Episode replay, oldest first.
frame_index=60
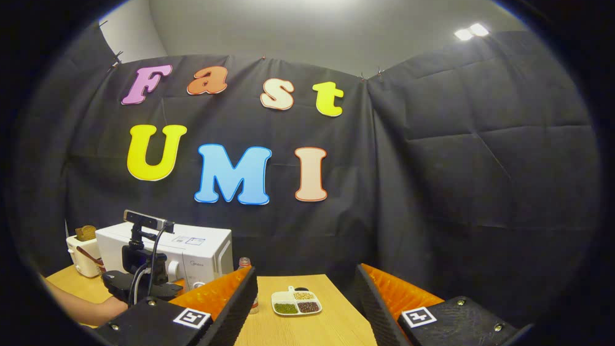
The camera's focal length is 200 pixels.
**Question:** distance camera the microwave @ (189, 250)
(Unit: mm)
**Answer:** 379mm

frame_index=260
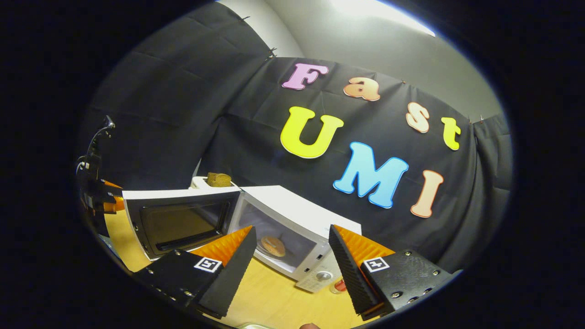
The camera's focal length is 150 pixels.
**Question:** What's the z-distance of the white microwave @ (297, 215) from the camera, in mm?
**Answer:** 401mm

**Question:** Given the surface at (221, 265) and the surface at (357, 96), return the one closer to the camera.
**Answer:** the surface at (221, 265)

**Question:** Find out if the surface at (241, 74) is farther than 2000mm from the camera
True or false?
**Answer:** false

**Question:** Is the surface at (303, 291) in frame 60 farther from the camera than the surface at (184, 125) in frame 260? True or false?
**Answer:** false

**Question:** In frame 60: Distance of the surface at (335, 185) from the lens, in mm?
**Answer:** 972mm

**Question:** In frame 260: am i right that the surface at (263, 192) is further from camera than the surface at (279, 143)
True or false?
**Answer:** false

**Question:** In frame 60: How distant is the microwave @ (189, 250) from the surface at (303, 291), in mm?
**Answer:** 458mm

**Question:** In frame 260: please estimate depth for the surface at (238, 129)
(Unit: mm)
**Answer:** 968mm

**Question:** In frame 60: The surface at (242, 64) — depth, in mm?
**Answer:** 990mm

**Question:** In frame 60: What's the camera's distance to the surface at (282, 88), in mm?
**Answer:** 1008mm

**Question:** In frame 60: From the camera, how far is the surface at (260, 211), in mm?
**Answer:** 877mm

